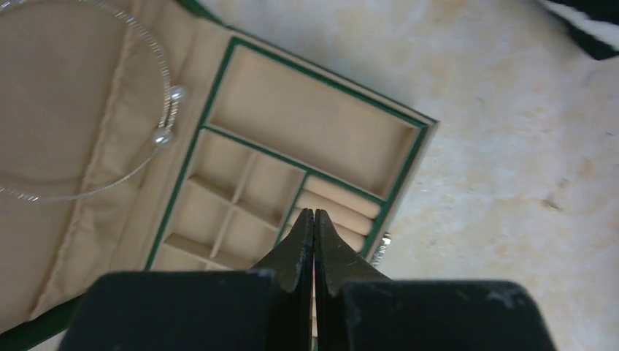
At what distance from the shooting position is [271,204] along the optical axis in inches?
9.82

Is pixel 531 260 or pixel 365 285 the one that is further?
pixel 531 260

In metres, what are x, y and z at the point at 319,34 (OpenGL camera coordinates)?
(0.004, 0.125, -0.280)

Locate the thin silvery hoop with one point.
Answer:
(162, 137)

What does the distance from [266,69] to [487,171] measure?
0.745 ft

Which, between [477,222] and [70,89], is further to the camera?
[477,222]

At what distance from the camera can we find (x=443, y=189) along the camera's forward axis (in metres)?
0.305

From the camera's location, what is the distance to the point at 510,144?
0.299 metres

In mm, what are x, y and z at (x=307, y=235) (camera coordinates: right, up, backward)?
(-2, -20, -107)

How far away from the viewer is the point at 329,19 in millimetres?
278

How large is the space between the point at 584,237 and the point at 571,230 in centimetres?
1.5

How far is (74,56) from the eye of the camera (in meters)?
0.166

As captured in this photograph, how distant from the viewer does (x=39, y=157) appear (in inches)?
6.46

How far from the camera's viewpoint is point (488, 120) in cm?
29.5

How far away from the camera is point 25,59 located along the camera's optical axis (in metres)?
0.150

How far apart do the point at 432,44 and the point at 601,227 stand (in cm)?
25.2

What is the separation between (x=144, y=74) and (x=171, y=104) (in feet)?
0.089

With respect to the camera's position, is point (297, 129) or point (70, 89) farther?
point (297, 129)

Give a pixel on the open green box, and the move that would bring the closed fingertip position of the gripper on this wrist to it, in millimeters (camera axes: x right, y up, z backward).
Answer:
[405,175], offset (70, 19, -93)
